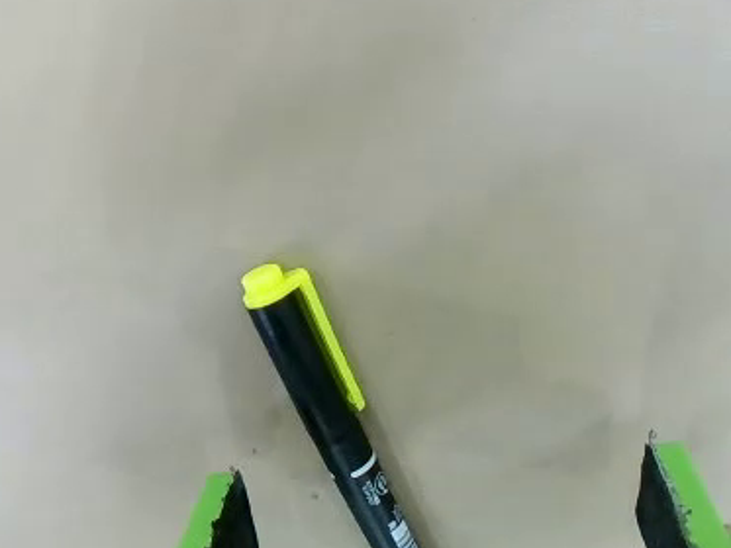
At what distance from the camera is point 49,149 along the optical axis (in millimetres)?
139

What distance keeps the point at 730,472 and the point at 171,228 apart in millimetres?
142

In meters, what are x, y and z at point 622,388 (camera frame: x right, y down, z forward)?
(0.056, 0.025, 0.148)

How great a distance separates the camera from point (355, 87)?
0.13m

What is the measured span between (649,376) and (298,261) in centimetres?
8.0

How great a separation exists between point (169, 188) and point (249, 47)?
33 millimetres

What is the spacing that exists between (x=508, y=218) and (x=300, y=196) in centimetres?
4.1

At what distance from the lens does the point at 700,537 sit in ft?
0.35

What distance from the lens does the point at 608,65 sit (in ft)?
0.40

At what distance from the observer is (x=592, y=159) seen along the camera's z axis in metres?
0.13

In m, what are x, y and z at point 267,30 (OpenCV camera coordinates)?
(-0.019, -0.045, 0.126)

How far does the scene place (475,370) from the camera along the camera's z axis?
0.15 metres

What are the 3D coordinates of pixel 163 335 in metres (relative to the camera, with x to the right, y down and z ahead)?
(-0.044, 0.014, 0.152)

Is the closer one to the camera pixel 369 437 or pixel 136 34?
pixel 136 34

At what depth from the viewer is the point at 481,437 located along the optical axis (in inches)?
6.09

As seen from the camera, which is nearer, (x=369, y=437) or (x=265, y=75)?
(x=265, y=75)

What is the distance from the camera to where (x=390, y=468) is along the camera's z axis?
0.16m

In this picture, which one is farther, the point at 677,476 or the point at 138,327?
the point at 138,327

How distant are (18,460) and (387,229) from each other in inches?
4.64

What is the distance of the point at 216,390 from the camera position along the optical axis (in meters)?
0.16
